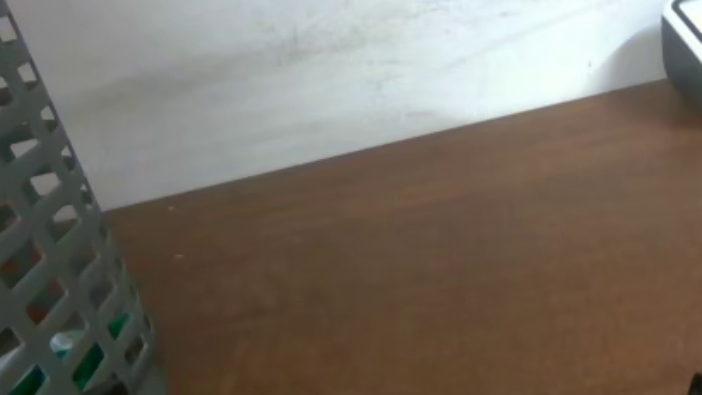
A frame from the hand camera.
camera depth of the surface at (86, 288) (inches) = 12.3
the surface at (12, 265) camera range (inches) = 11.2
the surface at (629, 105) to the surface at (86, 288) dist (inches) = 19.8
